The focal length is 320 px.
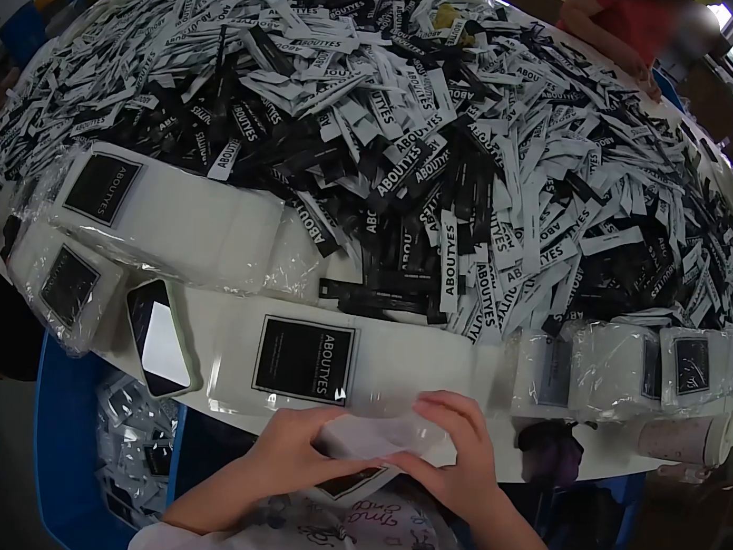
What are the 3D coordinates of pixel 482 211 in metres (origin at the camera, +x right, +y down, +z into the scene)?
(0.147, -0.080, 0.389)

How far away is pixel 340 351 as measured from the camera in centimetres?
34.4

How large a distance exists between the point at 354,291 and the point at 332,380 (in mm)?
105

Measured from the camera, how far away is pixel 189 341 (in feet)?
1.193

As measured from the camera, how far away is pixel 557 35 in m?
0.689

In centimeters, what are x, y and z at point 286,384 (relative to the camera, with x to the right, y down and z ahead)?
(-8.7, 11.8, 32.9)

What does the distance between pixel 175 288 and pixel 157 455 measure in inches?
20.78

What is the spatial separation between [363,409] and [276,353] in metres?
0.111

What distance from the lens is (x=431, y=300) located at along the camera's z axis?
0.386 m

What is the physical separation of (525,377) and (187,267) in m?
0.421

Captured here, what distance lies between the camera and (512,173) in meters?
0.383

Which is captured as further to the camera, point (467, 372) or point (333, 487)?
point (467, 372)

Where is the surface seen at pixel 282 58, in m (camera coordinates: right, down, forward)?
(-0.124, -0.311, 0.379)

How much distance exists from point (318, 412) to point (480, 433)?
0.128m

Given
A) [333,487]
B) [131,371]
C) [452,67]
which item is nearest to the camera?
[333,487]

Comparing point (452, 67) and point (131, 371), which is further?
point (452, 67)

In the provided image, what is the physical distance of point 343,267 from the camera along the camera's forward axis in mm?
402

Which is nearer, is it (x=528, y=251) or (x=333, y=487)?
(x=333, y=487)

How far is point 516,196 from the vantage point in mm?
384

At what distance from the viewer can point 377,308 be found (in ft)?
1.261

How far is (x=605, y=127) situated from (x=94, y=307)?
0.837 m

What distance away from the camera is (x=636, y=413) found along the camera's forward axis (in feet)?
0.970

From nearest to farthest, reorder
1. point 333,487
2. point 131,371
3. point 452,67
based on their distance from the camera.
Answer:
point 333,487
point 131,371
point 452,67
